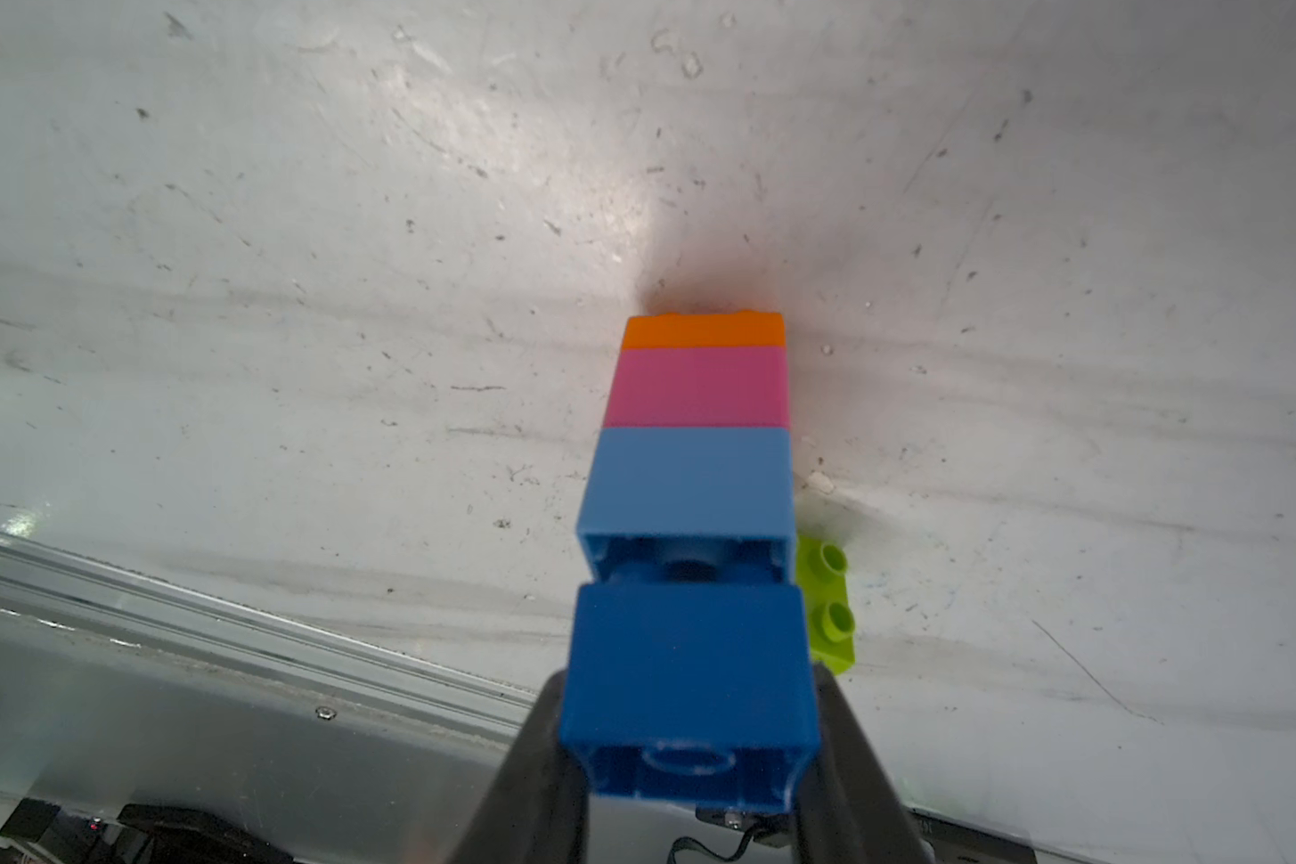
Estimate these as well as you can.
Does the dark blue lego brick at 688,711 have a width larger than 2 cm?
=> yes
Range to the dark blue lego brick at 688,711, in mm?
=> 72
